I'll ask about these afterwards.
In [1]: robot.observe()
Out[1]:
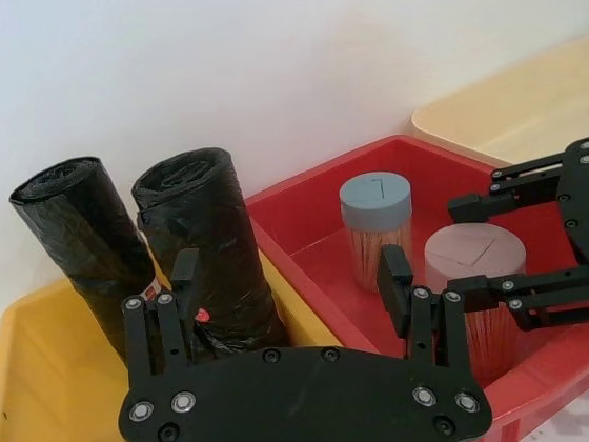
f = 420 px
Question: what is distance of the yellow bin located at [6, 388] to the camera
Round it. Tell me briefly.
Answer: Roughly 23 cm from the viewpoint.

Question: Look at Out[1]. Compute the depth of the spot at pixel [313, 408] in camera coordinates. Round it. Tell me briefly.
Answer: Looks like 10 cm.

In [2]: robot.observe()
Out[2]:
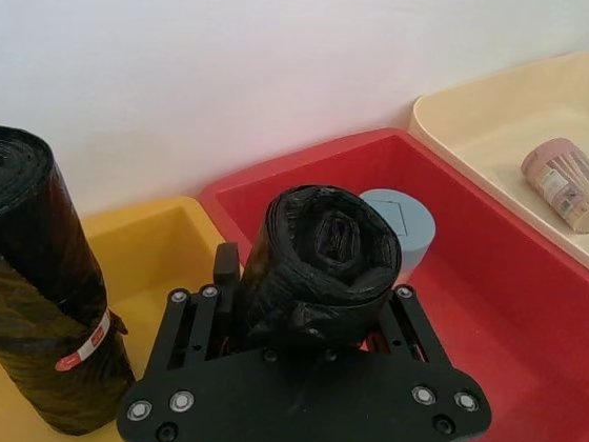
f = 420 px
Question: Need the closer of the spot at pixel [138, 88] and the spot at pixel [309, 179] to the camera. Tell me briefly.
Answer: The spot at pixel [138, 88], it seems.

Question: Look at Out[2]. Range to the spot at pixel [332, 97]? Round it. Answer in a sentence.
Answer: It's 29 cm away.

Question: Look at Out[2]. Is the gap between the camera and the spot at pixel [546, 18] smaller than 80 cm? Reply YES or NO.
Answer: YES

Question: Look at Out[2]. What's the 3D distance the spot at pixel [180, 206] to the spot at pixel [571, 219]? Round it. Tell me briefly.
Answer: Somewhere around 36 cm.

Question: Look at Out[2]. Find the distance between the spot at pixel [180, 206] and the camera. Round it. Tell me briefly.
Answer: Maybe 24 cm.

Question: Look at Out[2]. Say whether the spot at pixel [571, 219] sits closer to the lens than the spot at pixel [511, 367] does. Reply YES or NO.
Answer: NO

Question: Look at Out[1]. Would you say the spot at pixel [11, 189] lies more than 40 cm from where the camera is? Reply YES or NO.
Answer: NO

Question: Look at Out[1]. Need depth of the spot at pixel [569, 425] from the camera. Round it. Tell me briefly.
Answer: Approximately 24 cm.

